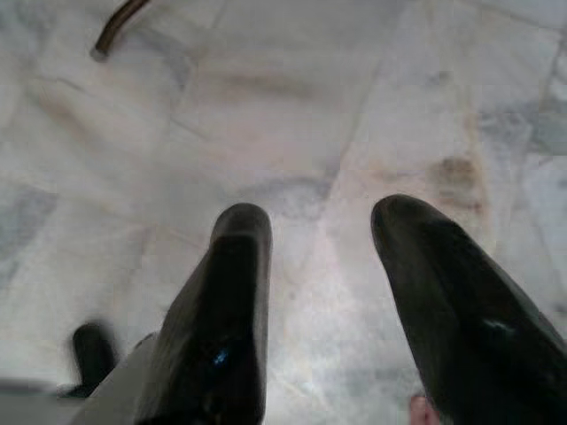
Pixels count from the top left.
Q1. How far does point (26, 94) lie from the point of view of this shot? Answer in inches. Roughly is fine. Answer in JSON.
A1. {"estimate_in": 26}

Q2. Based on this photo, what's the distance between point (278, 313) and point (516, 160)? Answer in inches. Roughly is fine. Answer in JSON.
A2. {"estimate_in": 20}

Q3. Check whether the distance from the camera to point (519, 173) is below 50 inches. Answer in JSON.
A3. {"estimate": true}

Q4. Report the depth value at point (299, 410). Answer in inches. Roughly is fine. Answer in JSON.
A4. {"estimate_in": 24}

Q5. In this picture, how far from the camera is point (405, 63)? Answer in inches. Roughly is fine. Answer in JSON.
A5. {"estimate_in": 27}

Q6. What's the z-distance of point (516, 160) from the camera? Answer in inches. Roughly is fine. Answer in JSON.
A6. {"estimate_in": 26}

Q7. Find the distance between point (550, 219) and the camera. Answer in inches. Roughly is fine. Answer in JSON.
A7. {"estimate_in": 25}

